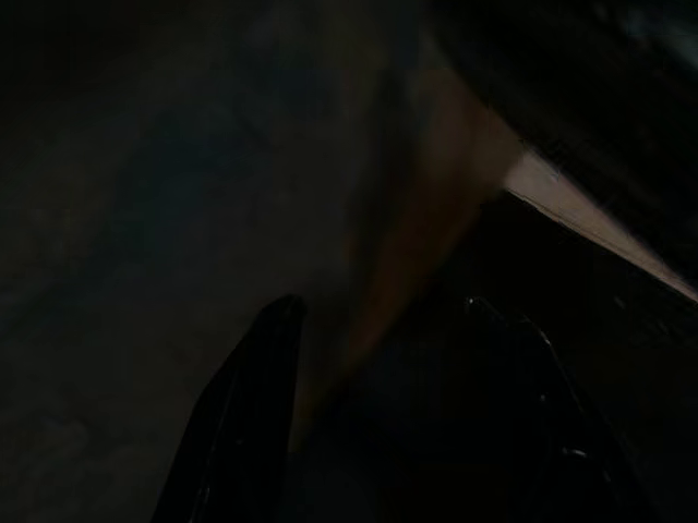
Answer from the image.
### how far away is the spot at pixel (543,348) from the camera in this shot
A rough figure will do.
It's 9 cm away.

